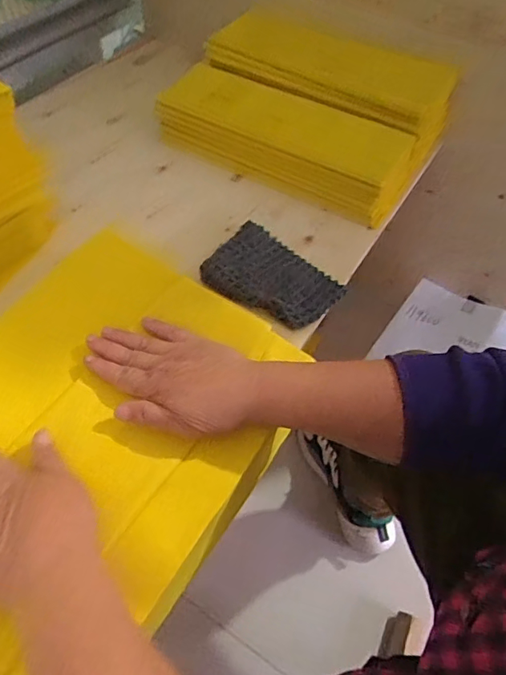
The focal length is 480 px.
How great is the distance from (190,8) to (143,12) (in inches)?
4.61

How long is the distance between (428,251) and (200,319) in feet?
2.19

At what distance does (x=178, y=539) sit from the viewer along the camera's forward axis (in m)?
0.36

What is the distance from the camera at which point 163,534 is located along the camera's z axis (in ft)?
1.21

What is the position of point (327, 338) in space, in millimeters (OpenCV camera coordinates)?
(177, 1, 1162)

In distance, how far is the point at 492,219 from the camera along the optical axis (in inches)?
34.81

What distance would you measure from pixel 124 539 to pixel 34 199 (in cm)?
42.1

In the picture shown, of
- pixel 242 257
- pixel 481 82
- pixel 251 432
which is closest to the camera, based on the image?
pixel 251 432

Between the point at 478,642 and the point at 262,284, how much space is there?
40.7 centimetres

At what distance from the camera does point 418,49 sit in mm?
731

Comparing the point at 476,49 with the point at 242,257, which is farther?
the point at 476,49

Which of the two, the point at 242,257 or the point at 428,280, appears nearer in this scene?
the point at 242,257

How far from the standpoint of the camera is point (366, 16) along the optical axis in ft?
2.61

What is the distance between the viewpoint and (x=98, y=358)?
423 millimetres

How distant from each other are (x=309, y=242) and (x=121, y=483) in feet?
1.33

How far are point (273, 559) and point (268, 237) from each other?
52.8 cm

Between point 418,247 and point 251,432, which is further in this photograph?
point 418,247

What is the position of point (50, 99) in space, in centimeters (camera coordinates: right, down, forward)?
(-35.5, -42.0, 82.3)

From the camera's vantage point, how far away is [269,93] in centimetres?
74.0

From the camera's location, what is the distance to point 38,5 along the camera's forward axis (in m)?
0.77

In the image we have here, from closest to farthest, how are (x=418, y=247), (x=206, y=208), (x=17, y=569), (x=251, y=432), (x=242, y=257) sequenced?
(x=17, y=569) → (x=251, y=432) → (x=242, y=257) → (x=206, y=208) → (x=418, y=247)

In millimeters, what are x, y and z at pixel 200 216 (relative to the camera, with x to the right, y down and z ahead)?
(-74, -172, 674)

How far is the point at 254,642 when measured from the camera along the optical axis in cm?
76.6
